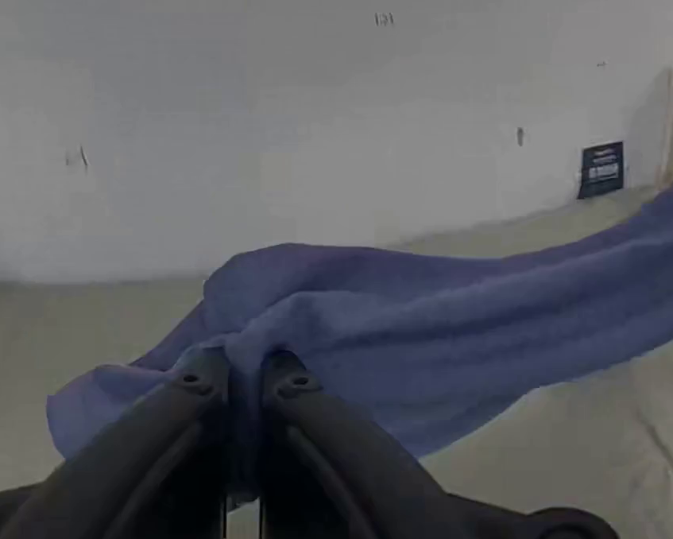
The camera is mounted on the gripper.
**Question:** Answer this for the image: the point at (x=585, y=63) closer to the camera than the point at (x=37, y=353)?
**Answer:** No

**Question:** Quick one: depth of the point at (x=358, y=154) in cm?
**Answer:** 90.0

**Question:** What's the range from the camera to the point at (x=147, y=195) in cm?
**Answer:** 82.8

